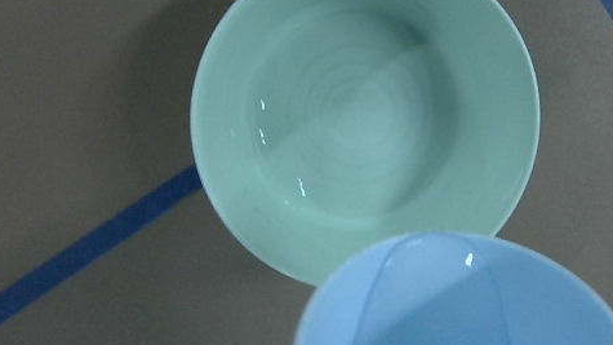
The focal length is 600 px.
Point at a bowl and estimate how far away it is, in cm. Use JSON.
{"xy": [365, 105], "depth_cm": 24.3}
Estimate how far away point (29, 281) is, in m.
0.223
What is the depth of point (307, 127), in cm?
23.7
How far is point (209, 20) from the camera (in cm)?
23.3
